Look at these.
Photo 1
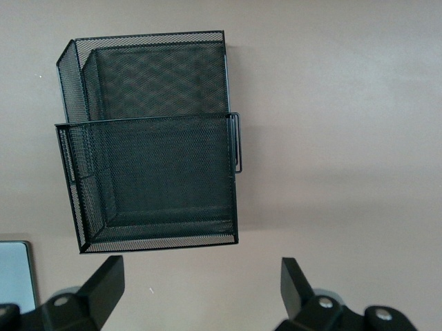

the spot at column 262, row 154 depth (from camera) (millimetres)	532
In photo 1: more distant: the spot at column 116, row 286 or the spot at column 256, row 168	spot at column 256, row 168
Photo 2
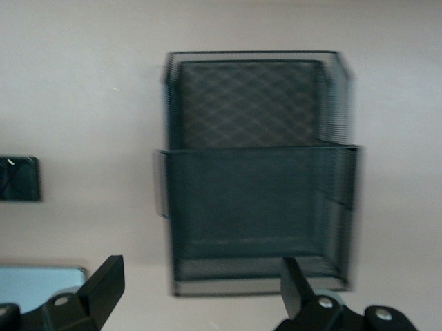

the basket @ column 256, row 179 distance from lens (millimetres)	479
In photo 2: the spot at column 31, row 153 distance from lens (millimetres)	470
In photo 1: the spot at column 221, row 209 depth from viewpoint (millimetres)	544
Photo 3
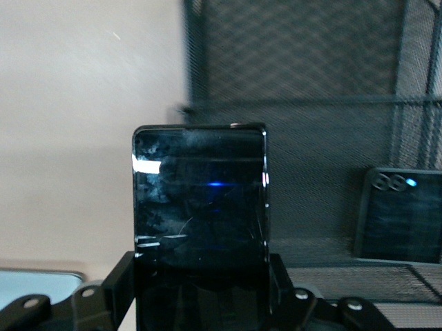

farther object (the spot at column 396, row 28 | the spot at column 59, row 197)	spot at column 59, row 197
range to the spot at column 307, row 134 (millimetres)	344
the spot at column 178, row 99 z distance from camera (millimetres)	343
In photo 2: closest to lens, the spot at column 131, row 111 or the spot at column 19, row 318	spot at column 19, row 318
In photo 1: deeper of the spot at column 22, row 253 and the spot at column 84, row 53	spot at column 22, row 253
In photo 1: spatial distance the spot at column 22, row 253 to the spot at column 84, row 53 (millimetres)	432
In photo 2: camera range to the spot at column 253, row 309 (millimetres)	528
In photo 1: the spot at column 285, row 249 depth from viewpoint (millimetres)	571
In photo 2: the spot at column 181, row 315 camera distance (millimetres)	527
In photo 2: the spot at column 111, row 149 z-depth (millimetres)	471
